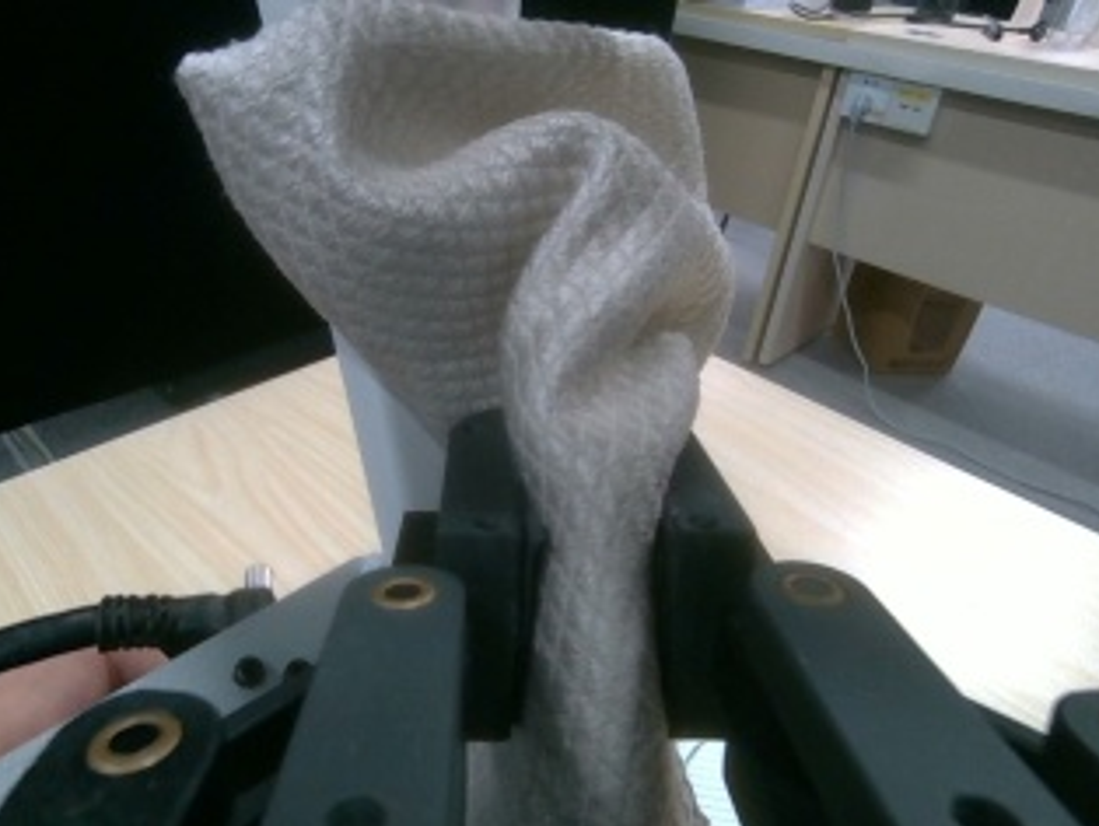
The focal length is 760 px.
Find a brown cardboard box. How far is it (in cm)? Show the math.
Pixel: (911, 320)
Edge pixels: (851, 311), (960, 349)
Apparent span = √((960 - 851)² + (349 - 311)²) = 115 px
Real span ≈ 27.1 cm
Distance from the camera = focal length · real span / apparent span = 760 · 27.1 / 115 = 179.1 cm
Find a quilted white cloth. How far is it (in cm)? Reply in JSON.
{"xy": [456, 152], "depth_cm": 9.2}
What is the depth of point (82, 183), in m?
0.894
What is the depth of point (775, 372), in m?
1.832
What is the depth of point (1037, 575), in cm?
40.9
